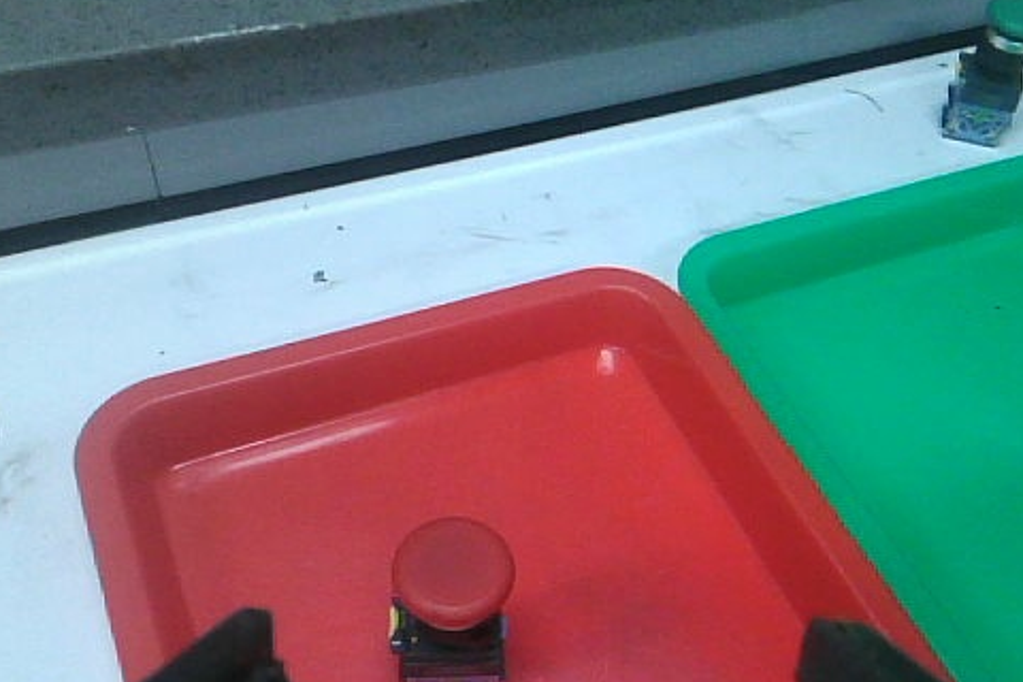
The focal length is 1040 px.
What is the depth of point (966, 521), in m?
0.45
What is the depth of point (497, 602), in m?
0.32
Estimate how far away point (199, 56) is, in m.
0.45
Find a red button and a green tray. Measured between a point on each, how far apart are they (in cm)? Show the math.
Red button: pixel (455, 565), depth ≈ 32.5 cm
Green tray: pixel (989, 352), depth ≈ 51.0 cm
Gap across the image ≈ 25.6 cm
Depth gap = 51.0 − 32.5 = 18.5 cm
Straight-line distance = √(gap across the image² + depth gap²) = √(25.6² + 18.5²) = 31.6 cm
